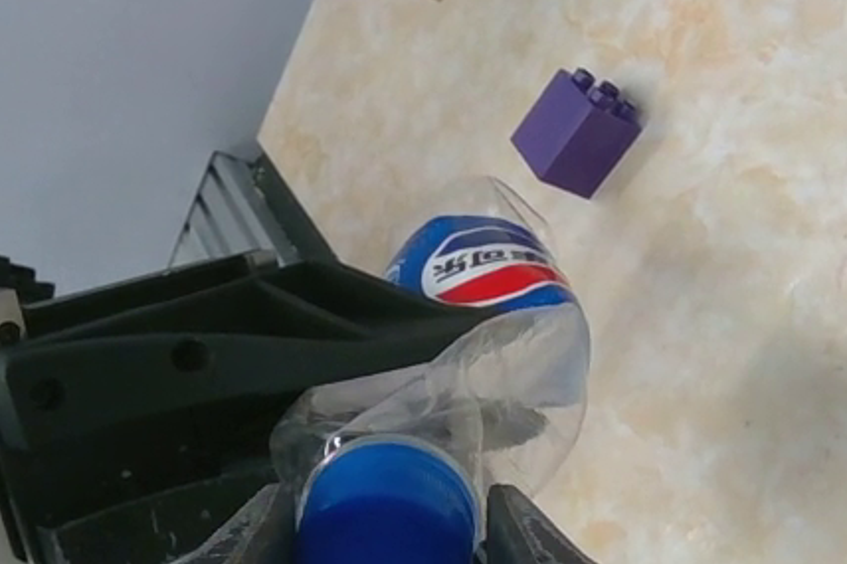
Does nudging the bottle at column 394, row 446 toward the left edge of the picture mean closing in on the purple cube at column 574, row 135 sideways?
no
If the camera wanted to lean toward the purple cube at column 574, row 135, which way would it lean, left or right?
right
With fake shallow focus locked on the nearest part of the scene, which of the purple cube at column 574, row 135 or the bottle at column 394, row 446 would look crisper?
the bottle
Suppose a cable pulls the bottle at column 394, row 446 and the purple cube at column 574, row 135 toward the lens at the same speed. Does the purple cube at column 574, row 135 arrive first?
no
